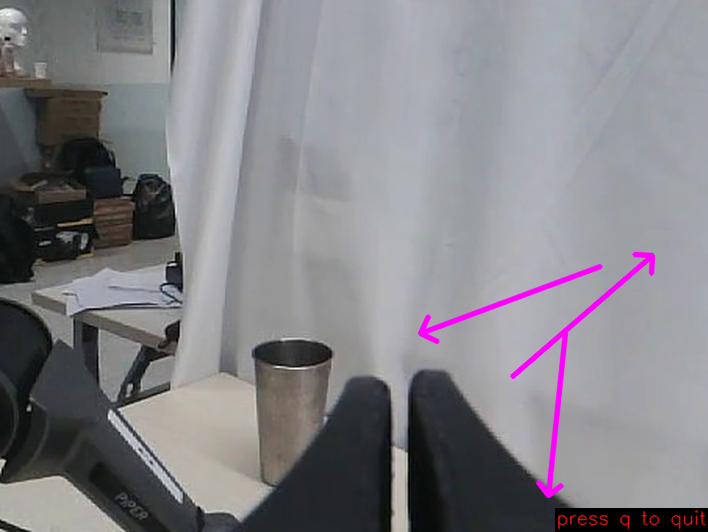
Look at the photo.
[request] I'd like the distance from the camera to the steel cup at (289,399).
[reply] 813 millimetres.
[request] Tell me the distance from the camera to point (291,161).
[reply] 995 millimetres.
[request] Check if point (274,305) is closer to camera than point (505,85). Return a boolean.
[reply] False
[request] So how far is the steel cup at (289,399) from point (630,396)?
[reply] 344 millimetres.
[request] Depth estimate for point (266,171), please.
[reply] 1026 millimetres.
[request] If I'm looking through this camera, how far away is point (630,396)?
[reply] 760 millimetres.
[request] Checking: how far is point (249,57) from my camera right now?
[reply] 1003 millimetres.
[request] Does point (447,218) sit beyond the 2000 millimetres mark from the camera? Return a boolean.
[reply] False
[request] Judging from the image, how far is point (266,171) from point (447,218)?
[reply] 286 millimetres.
